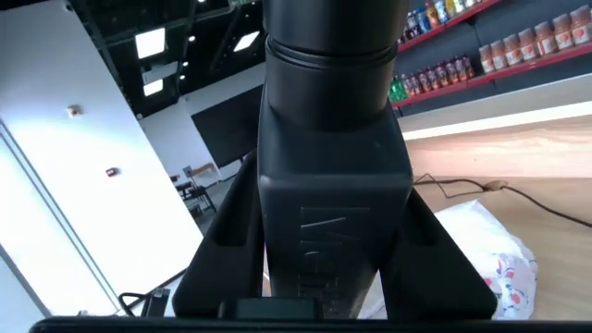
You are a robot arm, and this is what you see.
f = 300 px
1. Please compare the spot at pixel (413, 52) and the spot at pixel (570, 28) and say which is nearer to the camera. Return JSON.
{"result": "spot at pixel (570, 28)"}
2. Say which is more distant from the camera: the spot at pixel (577, 47) or the spot at pixel (565, 104). Return JSON.
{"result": "spot at pixel (577, 47)"}
3. Tell me the distance between the camera and the spot at pixel (496, 42). (in meters) Return JSON.
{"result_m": 1.79}
4. distance camera the spot at pixel (557, 70)
(in meters) Return JSON.
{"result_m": 1.68}
